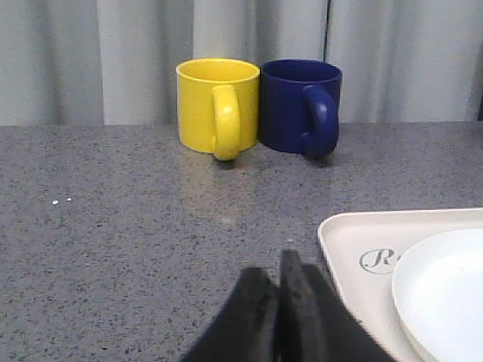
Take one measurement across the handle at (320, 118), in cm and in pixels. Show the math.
Physical size ≈ 7.4 cm
Endpoints: (320, 85), (320, 157)
Apparent size = 157 - 85 = 72 px
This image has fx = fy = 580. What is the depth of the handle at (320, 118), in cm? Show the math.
Depth = focal length · physical size / apparent size = 580 · 7.4 / 72 = 59.6 cm
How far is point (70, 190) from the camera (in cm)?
53.4
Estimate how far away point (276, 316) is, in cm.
10.8
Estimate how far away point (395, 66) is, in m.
0.70
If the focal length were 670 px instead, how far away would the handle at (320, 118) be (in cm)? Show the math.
Depth = focal length · physical size / apparent size = 670 · 7.4 / 72 = 68.9 cm
